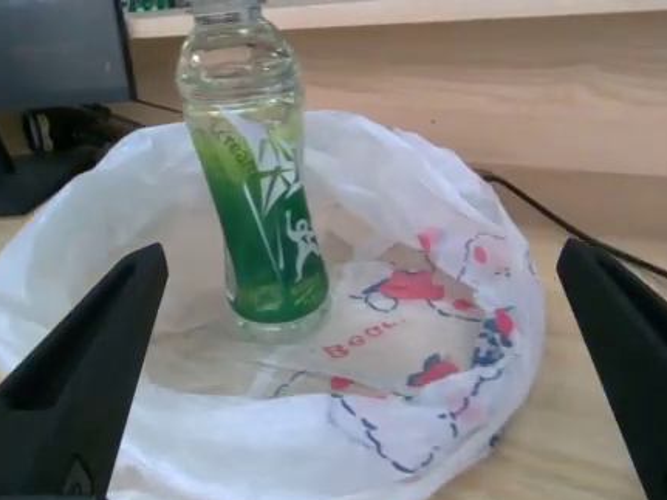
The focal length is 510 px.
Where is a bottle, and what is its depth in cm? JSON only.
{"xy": [236, 68], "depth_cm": 25.2}
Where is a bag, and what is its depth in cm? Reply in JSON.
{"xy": [305, 435], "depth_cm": 23.8}
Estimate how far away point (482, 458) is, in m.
0.25
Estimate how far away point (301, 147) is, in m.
0.29
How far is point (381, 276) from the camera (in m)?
0.40
